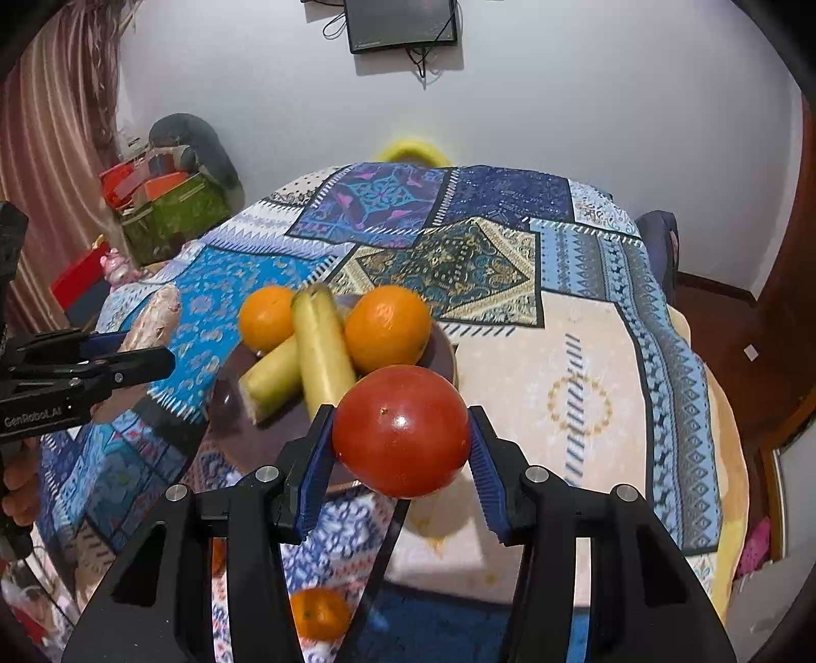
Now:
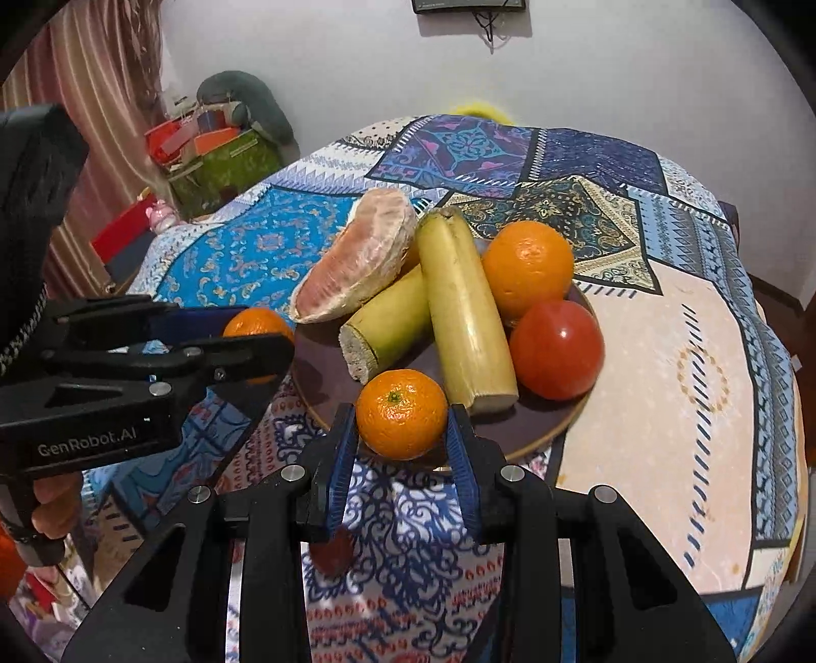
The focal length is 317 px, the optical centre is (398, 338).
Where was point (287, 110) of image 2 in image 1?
[232, 153]
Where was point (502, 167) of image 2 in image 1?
[410, 214]
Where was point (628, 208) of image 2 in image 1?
[527, 242]
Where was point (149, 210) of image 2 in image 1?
[103, 259]
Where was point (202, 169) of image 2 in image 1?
[152, 214]
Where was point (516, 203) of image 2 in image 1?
[414, 252]
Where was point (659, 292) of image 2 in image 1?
[541, 325]
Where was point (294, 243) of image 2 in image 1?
[219, 306]
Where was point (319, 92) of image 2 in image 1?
[261, 134]
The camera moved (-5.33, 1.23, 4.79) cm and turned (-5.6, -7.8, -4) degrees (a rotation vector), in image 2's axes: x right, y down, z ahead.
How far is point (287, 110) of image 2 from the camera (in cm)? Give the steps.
Same point in image 1: (232, 153)
Lens distortion: too large to triangulate
Depth ≈ 116.4 cm
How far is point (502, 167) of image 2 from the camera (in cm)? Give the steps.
Same point in image 1: (410, 214)
Lens distortion: too large to triangulate
Depth ≈ 38.0 cm
